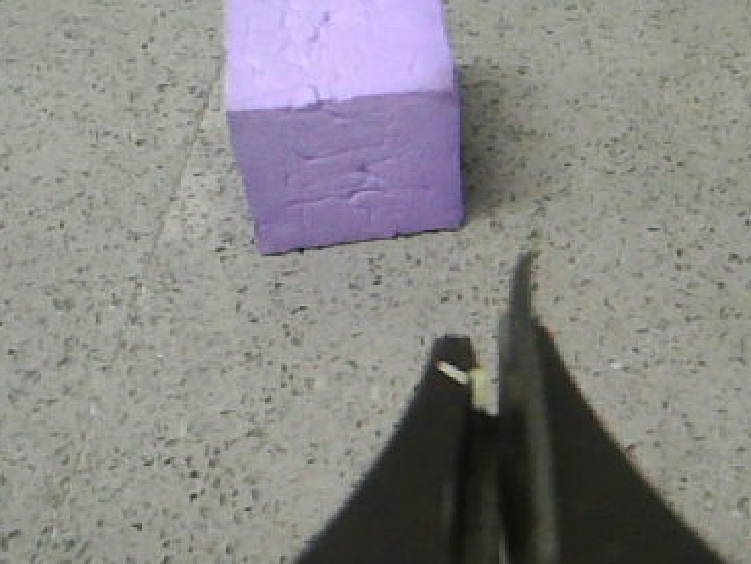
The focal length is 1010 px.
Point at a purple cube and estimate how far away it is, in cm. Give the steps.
Pixel: (343, 101)
Endpoints: (226, 110), (455, 85)
Size in the image = √((455 - 226)² + (110 - 85)²) = 230 px
Physical size ≈ 5.7 cm
Distance = focal length · physical size / size in the image = 1010 · 5.7 / 230 = 25.0 cm
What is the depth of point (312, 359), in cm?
26.7
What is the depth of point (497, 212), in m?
0.300
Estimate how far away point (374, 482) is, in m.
0.082
